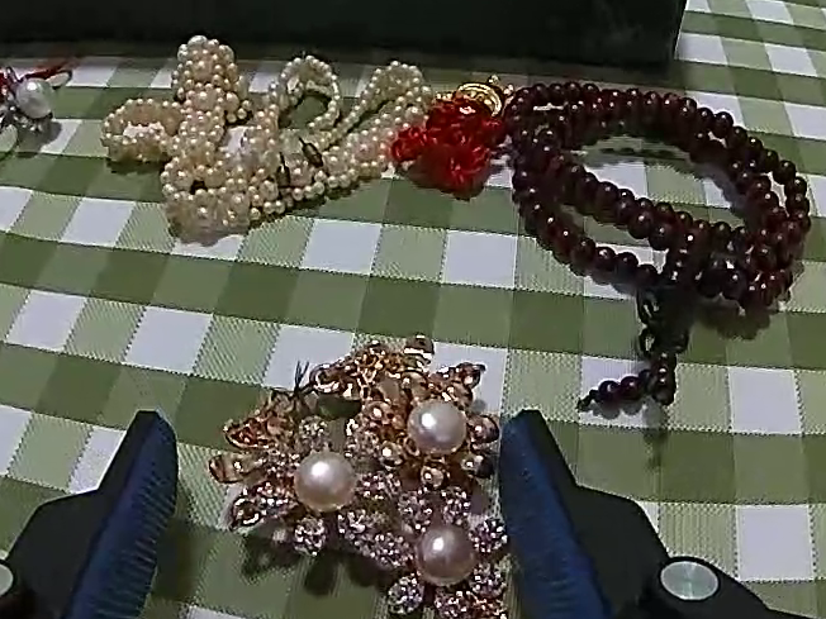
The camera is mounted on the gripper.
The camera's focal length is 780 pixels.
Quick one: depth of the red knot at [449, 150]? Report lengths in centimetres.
16.8 cm
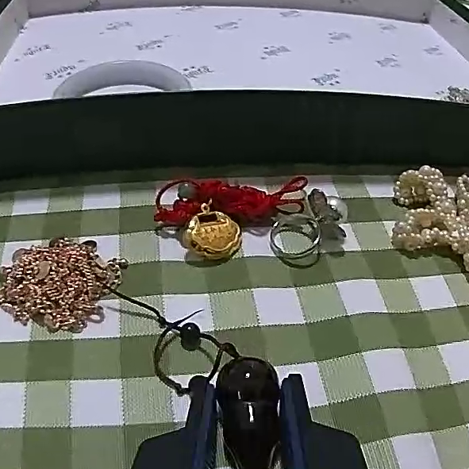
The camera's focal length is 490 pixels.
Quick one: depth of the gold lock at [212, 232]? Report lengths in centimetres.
16.2 cm
